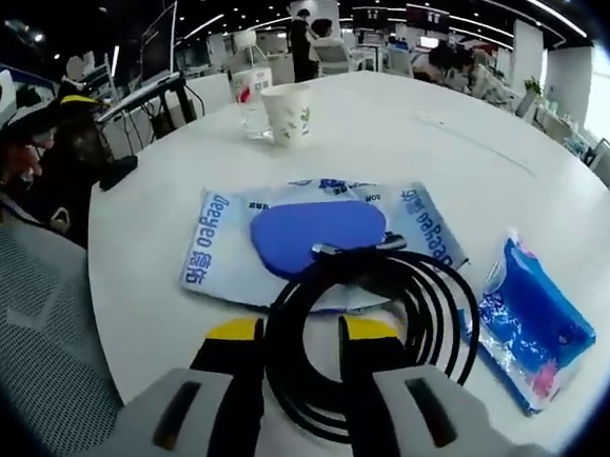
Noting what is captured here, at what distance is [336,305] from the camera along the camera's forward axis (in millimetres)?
133

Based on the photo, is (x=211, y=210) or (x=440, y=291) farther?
(x=211, y=210)

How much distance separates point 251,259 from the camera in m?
0.17

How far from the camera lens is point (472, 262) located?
146mm

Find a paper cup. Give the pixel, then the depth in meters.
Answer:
(288,114), 0.262 meters

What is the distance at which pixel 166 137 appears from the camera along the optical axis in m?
0.43

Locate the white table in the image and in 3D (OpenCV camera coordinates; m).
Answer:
(401, 143), at (0.143, -0.124, 0.289)

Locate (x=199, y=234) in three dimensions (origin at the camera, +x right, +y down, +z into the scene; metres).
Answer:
(-0.087, 0.005, 0.169)

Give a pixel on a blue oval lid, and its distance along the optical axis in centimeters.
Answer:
(312,233), 17.3 centimeters

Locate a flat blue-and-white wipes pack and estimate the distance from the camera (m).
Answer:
(217, 254), 0.165 m

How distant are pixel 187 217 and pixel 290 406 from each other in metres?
0.20

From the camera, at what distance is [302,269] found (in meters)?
0.15

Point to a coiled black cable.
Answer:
(422,312)

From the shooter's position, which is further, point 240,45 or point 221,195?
point 240,45

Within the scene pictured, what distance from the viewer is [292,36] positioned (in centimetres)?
252.5

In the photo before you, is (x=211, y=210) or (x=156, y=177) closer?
(x=211, y=210)

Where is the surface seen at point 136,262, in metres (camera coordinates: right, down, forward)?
(-0.171, 0.036, 0.177)

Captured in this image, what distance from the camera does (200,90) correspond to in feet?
5.01

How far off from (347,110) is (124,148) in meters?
1.66

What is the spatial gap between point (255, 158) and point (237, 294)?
0.20 m

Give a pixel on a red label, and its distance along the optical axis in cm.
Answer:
(246, 95), 27.5 cm

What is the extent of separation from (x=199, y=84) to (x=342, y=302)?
83.17 inches

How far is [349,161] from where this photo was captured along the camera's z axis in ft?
0.86
